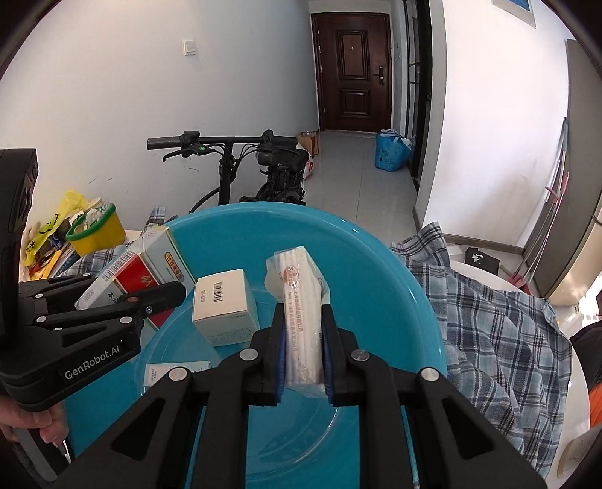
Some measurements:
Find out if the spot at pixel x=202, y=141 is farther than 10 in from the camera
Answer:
Yes.
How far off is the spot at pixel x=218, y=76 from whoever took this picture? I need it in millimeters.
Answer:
1014
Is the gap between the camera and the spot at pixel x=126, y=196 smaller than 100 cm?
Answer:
Yes.
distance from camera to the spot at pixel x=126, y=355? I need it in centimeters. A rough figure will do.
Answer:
8
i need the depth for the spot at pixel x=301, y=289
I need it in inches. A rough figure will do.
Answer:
4
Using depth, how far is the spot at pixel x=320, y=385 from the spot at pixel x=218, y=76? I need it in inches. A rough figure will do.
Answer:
59
